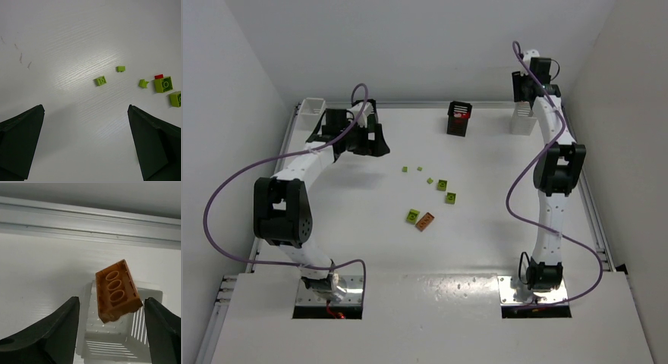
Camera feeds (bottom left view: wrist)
How far forward is the white bin located at (112, 348), measured from the fingertips along where the gripper points in cm?
Answer:
1.6 centimeters.
